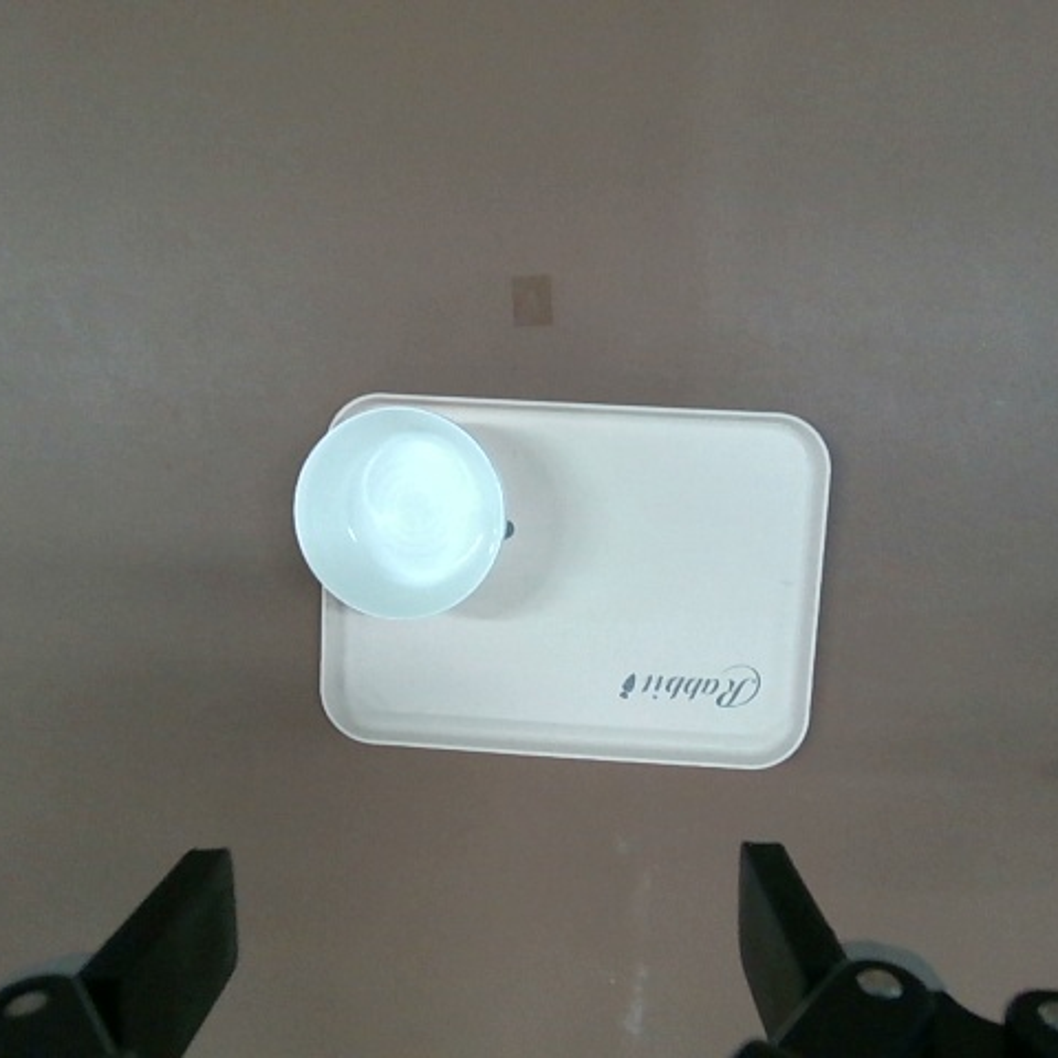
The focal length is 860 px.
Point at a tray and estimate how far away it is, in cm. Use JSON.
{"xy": [638, 627], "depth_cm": 53.1}
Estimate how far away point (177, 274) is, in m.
0.525
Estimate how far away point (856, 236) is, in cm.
50.2
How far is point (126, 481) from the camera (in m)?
0.540
